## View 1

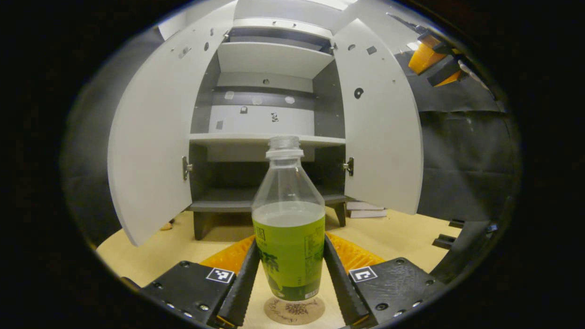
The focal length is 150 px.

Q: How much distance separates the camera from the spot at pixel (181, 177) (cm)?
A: 25.6 centimetres
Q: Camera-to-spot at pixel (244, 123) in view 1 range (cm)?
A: 59.9 centimetres
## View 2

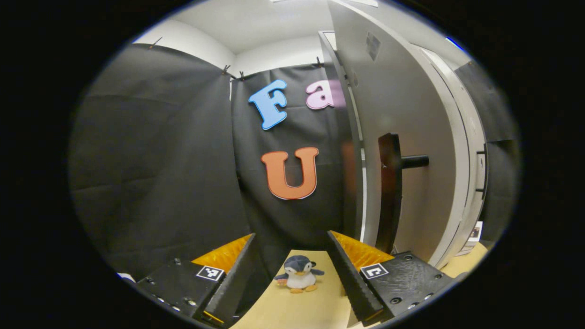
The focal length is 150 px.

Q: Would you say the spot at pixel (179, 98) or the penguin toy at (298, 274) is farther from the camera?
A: the spot at pixel (179, 98)
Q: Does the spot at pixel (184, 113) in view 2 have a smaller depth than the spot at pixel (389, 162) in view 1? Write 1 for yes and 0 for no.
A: 0
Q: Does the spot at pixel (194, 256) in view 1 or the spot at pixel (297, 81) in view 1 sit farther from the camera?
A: the spot at pixel (297, 81) in view 1
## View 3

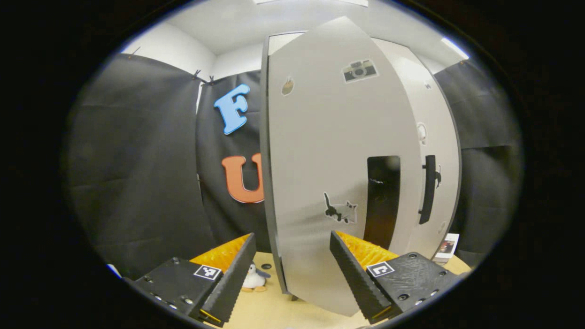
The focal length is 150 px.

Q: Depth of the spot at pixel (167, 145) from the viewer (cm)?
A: 58.3 centimetres
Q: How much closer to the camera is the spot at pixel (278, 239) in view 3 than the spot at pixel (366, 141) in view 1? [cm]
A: 7.8 centimetres
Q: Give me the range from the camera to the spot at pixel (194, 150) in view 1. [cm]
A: 34.6 centimetres
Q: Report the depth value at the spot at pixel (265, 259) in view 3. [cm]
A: 68.6 centimetres
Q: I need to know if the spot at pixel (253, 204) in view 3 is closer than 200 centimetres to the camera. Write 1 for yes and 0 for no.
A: 1
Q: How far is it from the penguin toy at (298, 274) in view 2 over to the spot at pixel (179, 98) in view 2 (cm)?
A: 98.0 centimetres
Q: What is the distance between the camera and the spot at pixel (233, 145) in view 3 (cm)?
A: 81.9 centimetres
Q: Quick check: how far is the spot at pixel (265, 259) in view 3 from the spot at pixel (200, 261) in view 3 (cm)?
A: 82.8 centimetres
